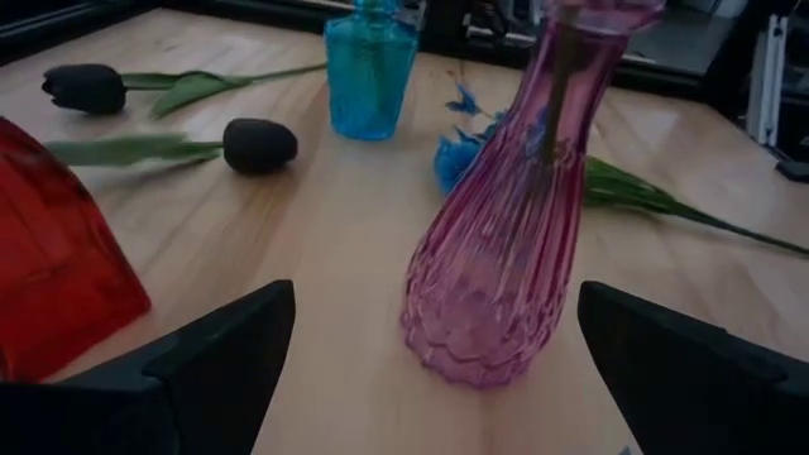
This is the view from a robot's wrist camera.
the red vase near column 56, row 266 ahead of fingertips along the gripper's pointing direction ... 0.032 meters
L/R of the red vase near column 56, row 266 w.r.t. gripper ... left
